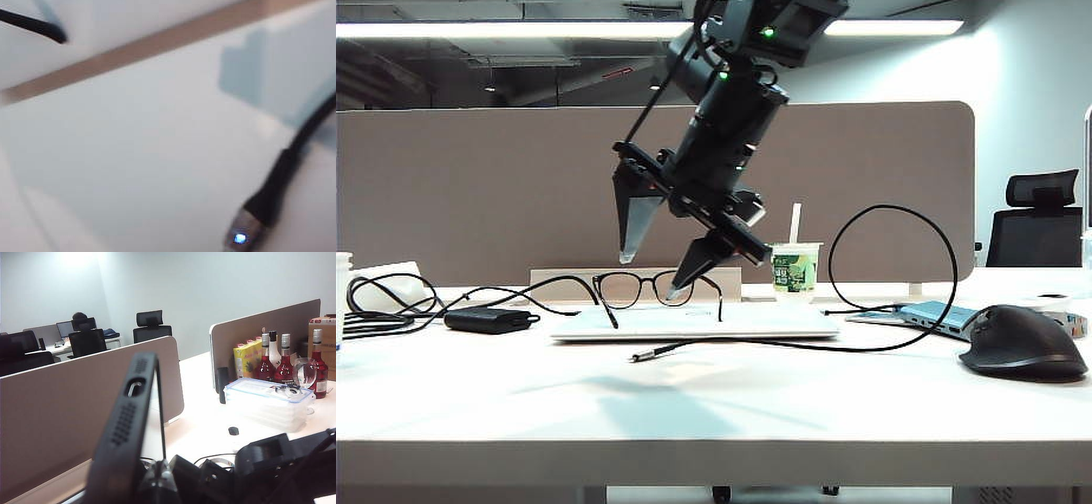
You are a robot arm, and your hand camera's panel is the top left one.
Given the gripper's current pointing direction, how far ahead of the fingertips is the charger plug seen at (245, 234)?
40 millimetres
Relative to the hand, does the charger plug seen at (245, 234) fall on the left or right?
right
